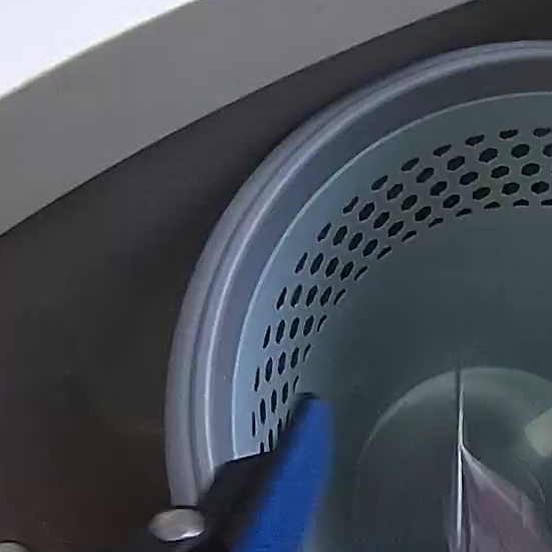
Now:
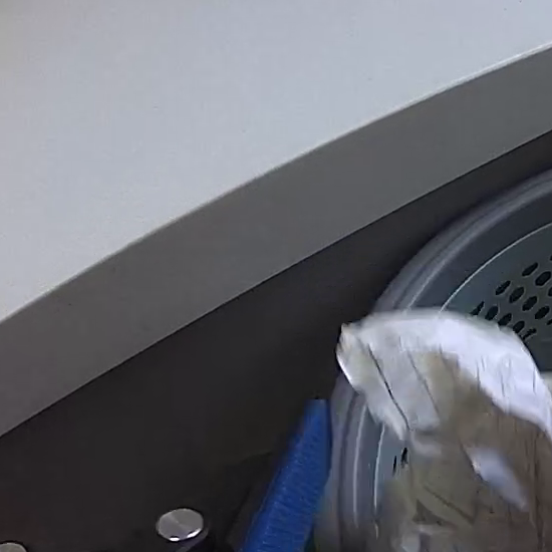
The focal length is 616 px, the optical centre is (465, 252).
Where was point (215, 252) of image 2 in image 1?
[60, 127]
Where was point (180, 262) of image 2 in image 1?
[22, 139]
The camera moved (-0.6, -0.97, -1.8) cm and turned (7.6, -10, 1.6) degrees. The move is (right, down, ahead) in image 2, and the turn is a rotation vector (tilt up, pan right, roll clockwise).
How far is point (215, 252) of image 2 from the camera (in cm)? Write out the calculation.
In image 1: (60, 127)
Lens distortion: too large to triangulate
Estimated depth: about 15.3 cm
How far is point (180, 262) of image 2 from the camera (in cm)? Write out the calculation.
In image 1: (22, 139)
Lens distortion: too large to triangulate
Estimated depth: about 14.7 cm
